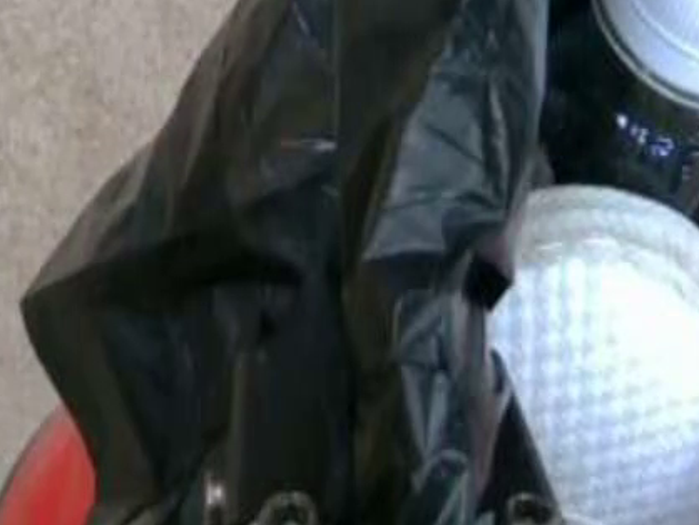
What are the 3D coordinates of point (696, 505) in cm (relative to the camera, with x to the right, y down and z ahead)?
(5.1, 2.7, 12.4)

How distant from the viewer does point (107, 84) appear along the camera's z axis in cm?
62.9

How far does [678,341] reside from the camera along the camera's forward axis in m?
0.121

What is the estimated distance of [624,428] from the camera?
122 mm

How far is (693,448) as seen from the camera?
0.123 m

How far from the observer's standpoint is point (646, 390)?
0.122 metres

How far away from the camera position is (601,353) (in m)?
0.122

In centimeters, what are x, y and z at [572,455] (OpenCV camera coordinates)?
(3.3, 2.2, 12.3)

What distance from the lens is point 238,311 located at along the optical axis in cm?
10.3

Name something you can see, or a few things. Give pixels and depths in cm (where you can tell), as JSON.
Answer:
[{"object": "white tissue wad", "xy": [632, 397], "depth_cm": 12.2}, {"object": "folded black bag", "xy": [350, 231]}]

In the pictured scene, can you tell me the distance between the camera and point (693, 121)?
12.4 cm
